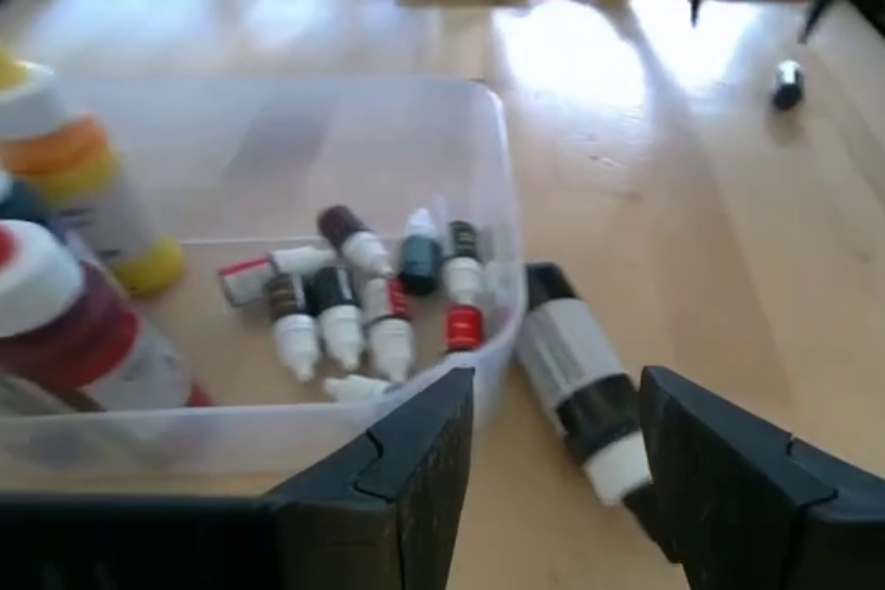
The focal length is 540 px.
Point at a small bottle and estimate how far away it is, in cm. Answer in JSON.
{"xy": [347, 233], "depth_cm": 25.5}
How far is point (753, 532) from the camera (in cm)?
6.3
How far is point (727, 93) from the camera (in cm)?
37.5
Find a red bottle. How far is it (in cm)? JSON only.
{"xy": [50, 324], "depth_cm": 13.6}
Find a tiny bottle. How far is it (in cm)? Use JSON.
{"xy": [392, 336], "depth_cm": 21.7}
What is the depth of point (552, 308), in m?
0.209
